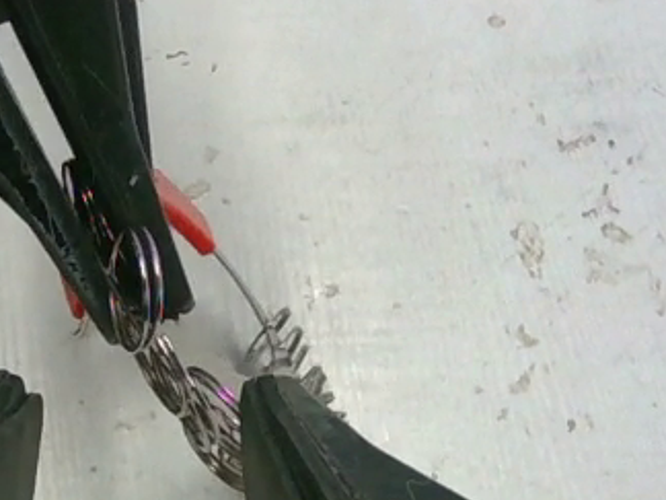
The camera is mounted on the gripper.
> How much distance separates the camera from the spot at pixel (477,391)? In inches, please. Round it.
12
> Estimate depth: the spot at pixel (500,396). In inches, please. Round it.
12
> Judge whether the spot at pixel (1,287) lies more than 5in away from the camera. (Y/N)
Y.
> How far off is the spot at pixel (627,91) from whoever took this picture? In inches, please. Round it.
15
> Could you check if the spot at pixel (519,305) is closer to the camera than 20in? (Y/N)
Y.
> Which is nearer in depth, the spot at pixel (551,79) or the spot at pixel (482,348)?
spot at pixel (482,348)
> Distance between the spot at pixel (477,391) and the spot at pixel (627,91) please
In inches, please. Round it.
6
